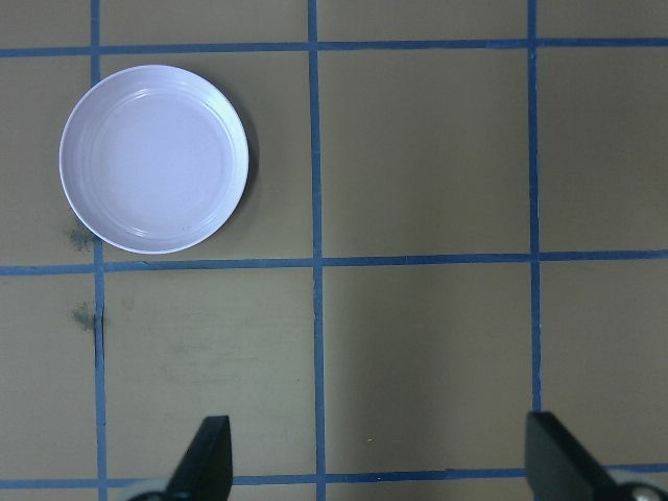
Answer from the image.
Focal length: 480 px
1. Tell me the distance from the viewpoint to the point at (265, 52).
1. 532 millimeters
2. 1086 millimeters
1. 532 millimeters
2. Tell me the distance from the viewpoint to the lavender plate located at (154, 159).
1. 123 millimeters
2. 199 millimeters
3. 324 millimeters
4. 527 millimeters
4. 527 millimeters
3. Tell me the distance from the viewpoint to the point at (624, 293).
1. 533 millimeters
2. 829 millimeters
1. 533 millimeters
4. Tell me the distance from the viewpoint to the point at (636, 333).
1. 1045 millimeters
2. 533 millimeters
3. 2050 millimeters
2. 533 millimeters
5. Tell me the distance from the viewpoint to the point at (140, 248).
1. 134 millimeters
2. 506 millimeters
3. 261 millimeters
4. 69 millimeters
2. 506 millimeters
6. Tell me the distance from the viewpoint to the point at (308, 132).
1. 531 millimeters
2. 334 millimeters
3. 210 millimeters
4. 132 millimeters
1. 531 millimeters
